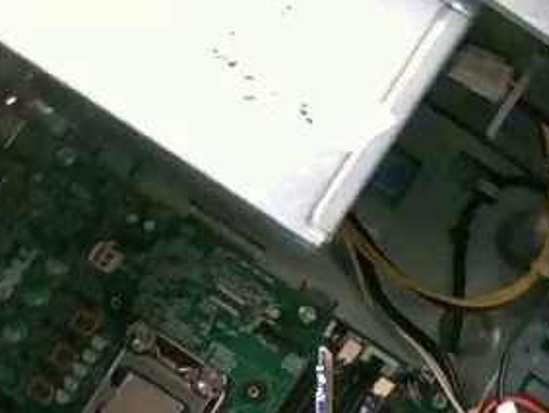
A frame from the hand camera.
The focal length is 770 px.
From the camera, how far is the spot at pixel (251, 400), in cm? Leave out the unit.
34.5
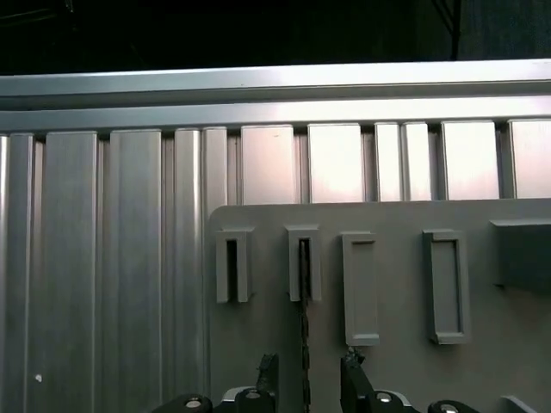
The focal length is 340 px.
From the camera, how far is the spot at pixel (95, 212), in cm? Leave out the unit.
19.9
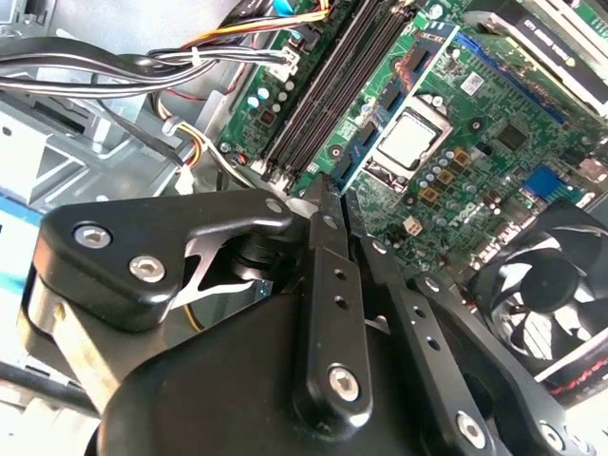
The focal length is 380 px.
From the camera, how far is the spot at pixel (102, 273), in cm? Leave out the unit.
6.9
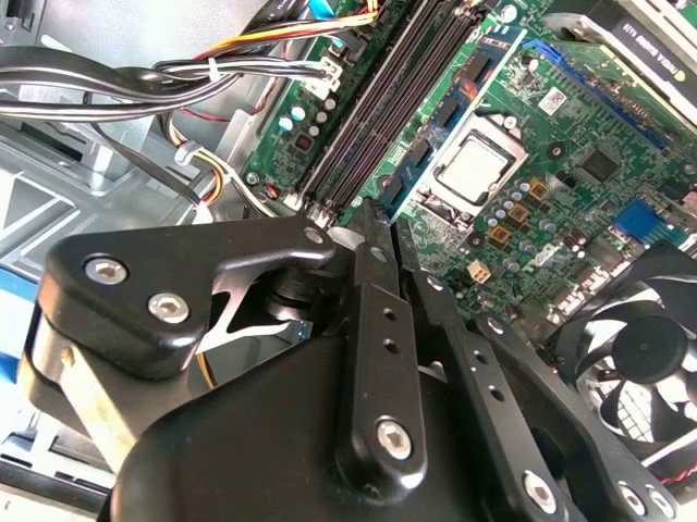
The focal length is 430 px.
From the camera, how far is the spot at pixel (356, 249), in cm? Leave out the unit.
12.9
